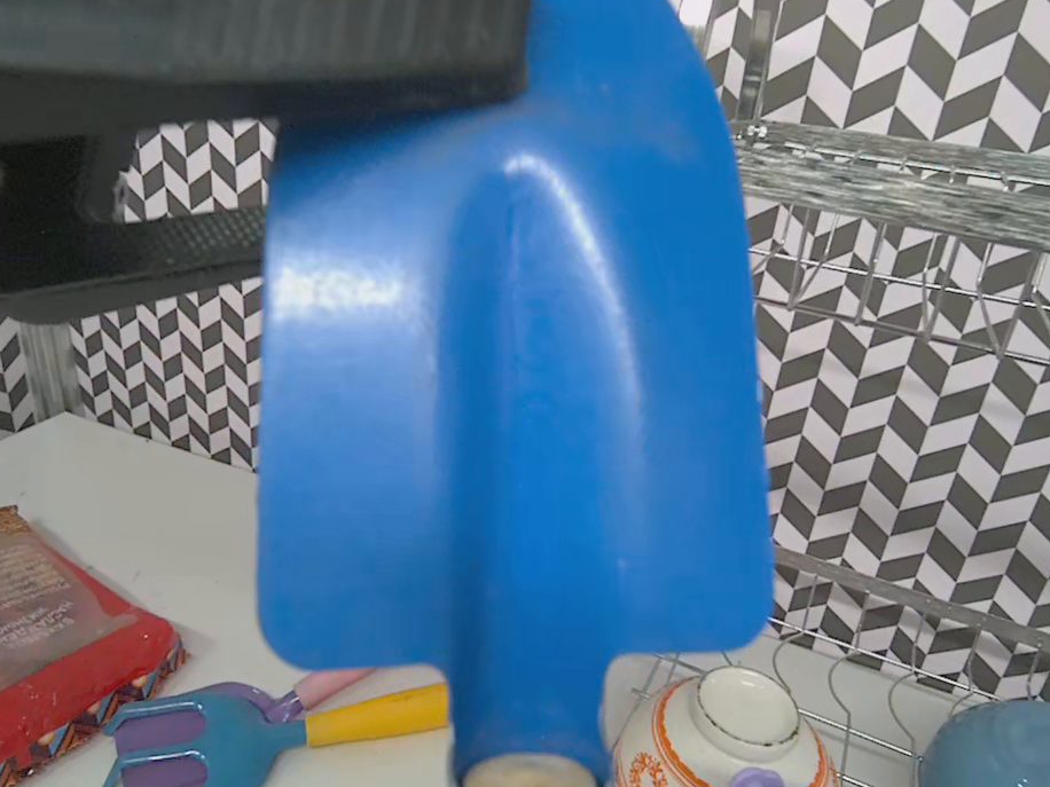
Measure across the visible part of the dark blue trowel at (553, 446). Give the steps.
Actual size ≈ 5.4 cm
Opposite edges: (259, 446), (761, 446)
Size in the image = 761 - 259 = 502 px
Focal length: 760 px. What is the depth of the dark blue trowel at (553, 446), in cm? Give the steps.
Distance from the camera = focal length * actual size / size in the image = 760 * 5.4 / 502 = 8.2 cm
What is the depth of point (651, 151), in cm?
8.6
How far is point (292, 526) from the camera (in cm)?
7.9
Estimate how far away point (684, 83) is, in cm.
9.0
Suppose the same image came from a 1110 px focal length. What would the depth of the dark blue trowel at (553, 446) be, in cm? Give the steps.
Distance from the camera = focal length * actual size / size in the image = 1110 * 5.4 / 502 = 11.9 cm
